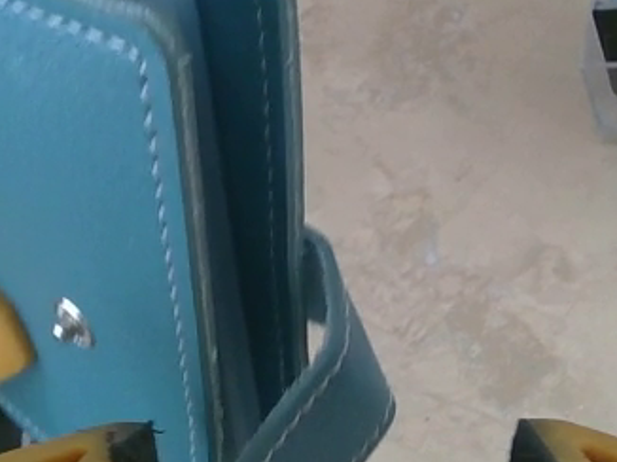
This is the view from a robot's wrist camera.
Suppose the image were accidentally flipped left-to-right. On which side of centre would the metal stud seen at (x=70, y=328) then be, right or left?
right
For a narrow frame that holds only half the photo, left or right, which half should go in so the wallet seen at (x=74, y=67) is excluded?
right
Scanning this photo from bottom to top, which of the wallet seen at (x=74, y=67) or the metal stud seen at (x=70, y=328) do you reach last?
the wallet
